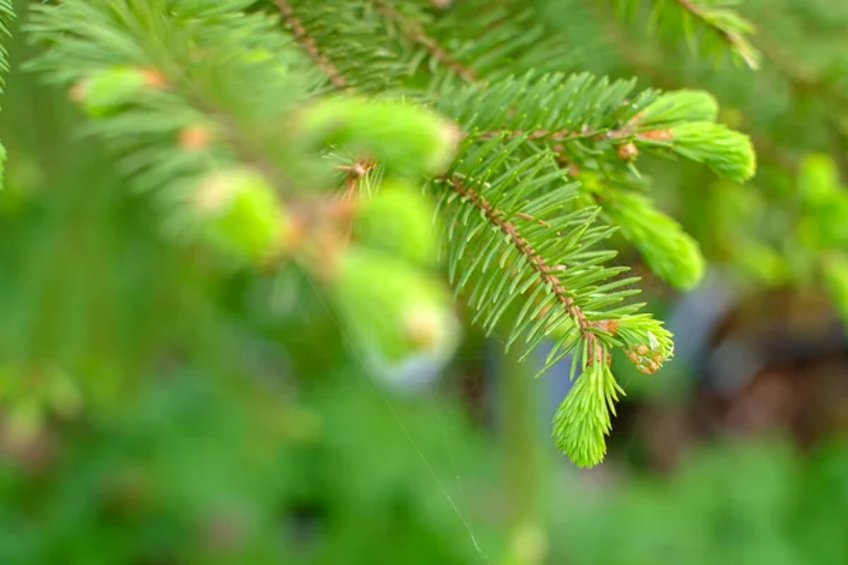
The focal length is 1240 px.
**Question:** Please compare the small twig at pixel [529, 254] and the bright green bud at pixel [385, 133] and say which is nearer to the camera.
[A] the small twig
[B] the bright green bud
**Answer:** B

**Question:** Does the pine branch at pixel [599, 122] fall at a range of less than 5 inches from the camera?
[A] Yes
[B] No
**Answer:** B

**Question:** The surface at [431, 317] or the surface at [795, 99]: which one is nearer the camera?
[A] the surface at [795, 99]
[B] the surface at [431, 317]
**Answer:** B

